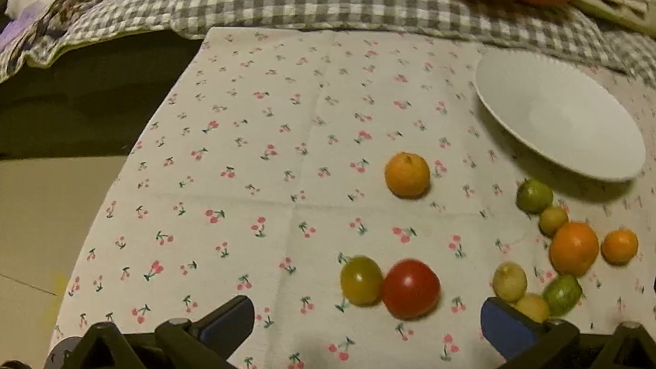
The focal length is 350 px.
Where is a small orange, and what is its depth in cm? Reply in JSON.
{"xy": [573, 250], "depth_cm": 23.0}
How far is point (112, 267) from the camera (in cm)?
22.9
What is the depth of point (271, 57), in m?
0.40
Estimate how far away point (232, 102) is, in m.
0.34
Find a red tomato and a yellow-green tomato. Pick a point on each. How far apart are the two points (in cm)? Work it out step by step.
Red tomato: at (409, 286), depth ≈ 21.4 cm
Yellow-green tomato: at (360, 273), depth ≈ 22.2 cm
Offset across the image ≈ 3.2 cm
Depth offset = 22.2 - 21.4 = 0.8 cm
Total distance = √(offset across the image² + depth offset²) = √(3.2² + 0.8²) = 3.3 cm
